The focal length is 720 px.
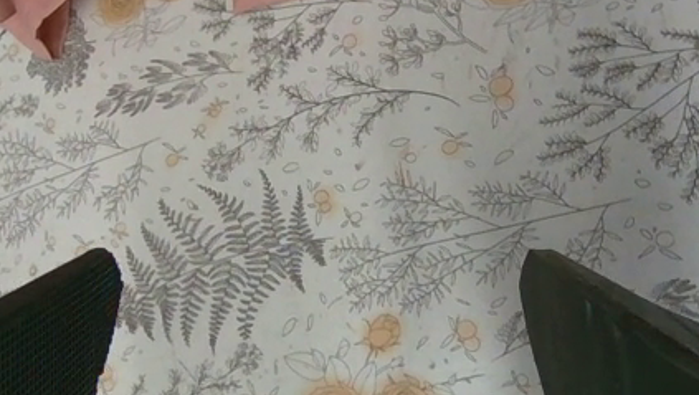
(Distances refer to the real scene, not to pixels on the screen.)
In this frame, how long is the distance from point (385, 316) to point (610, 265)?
11.8 cm

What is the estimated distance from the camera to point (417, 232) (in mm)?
391

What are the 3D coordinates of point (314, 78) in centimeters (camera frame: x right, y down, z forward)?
(-2.1, -7.1, 42.6)

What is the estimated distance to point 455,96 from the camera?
0.395m

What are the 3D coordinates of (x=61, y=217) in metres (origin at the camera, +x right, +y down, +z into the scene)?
(-0.194, 0.013, 0.474)

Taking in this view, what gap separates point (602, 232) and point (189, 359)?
0.244 meters

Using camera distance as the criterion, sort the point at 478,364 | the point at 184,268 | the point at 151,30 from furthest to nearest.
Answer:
the point at 151,30 → the point at 184,268 → the point at 478,364

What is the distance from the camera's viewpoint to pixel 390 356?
1.265ft

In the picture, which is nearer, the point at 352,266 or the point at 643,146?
the point at 643,146

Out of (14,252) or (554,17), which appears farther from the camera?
(14,252)

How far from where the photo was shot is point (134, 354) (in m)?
0.439

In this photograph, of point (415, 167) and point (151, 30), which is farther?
point (151, 30)

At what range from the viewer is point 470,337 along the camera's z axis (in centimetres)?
37.3

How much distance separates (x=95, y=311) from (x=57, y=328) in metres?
0.020

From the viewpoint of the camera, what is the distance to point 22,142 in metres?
0.495

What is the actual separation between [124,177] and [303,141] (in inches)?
5.01

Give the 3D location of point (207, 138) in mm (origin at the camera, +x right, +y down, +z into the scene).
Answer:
(-89, -37, 444)

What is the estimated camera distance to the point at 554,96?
37.7cm

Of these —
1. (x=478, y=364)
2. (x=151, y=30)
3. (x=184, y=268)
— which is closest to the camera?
(x=478, y=364)

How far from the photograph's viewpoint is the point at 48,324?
0.113m

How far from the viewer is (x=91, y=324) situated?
0.134 m

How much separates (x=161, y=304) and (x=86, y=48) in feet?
0.622

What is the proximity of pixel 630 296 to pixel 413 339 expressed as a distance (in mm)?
272
